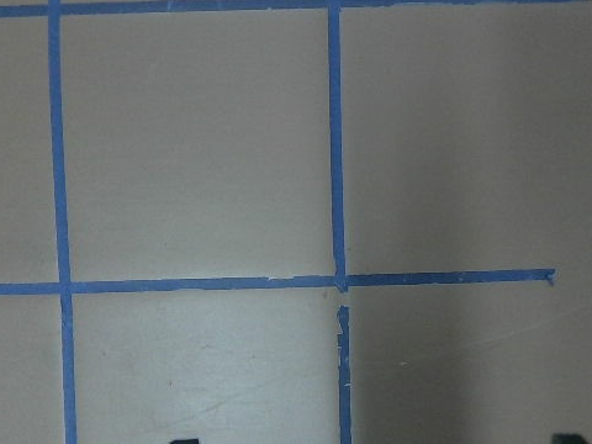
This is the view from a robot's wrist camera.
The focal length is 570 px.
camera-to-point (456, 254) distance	487 mm
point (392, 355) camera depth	490 mm
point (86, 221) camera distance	505 mm
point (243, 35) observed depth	498 mm
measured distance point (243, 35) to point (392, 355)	304 mm
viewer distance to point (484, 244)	486 mm
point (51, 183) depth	507 mm
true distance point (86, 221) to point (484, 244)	343 mm
